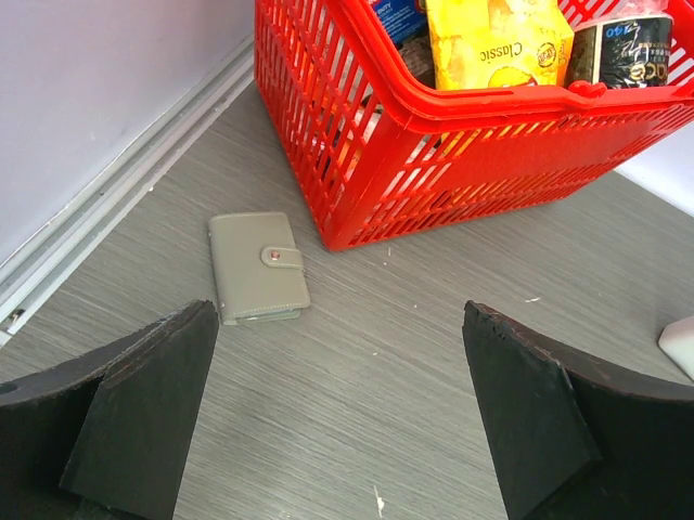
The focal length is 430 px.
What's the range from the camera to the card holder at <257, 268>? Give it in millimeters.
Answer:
391
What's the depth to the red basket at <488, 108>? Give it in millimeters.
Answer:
249
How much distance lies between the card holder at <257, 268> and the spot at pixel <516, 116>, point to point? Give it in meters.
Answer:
0.246
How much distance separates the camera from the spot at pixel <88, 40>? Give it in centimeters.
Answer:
33.6
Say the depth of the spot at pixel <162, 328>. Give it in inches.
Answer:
4.5
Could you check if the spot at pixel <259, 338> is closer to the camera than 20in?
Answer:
yes
